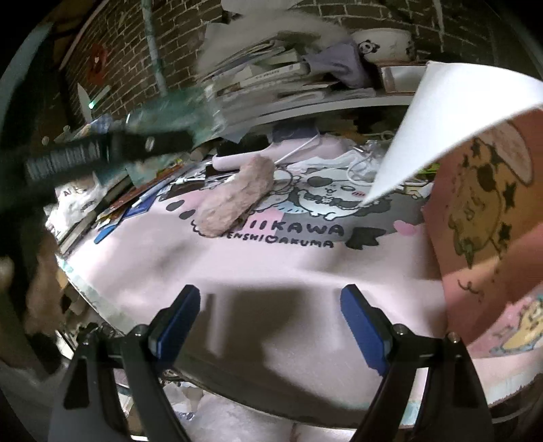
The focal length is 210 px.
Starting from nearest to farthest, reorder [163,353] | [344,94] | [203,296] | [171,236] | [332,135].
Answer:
[163,353], [203,296], [171,236], [344,94], [332,135]

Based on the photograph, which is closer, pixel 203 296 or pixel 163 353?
pixel 163 353

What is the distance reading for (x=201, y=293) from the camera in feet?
0.485

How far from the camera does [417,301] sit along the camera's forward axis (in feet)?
0.344

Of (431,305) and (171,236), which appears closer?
(431,305)

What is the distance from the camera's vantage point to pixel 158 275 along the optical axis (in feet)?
0.555

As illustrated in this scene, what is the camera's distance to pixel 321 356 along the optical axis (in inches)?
3.86

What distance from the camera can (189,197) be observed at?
27.4cm

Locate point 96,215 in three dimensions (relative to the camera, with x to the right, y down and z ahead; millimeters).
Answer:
(-321, -27, 280)

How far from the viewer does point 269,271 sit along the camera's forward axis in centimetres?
15.2

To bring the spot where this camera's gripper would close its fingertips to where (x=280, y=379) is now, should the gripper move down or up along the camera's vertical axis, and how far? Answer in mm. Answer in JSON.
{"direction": "down", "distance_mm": 45}

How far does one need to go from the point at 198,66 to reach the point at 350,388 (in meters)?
0.604

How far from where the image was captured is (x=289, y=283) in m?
0.141

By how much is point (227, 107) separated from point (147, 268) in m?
0.294

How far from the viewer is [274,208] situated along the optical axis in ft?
0.697

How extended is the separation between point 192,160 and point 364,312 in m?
0.380

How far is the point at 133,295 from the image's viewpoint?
154mm

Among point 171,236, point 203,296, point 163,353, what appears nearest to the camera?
point 163,353

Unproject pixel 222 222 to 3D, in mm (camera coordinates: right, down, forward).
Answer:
(-41, -6, 171)

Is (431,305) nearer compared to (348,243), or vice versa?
(431,305)

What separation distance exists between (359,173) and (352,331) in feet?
0.634

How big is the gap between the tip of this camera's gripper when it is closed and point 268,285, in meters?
0.015

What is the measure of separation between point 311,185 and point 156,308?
203mm

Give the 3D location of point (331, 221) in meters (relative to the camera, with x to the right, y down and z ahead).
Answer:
(0.054, -0.007, 0.181)

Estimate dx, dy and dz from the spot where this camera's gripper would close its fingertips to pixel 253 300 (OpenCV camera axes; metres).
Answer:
(-0.014, 0.011, 0.007)

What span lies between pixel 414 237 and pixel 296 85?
0.276 metres

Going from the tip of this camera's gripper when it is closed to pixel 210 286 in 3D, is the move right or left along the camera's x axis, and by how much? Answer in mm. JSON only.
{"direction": "left", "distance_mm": 47}
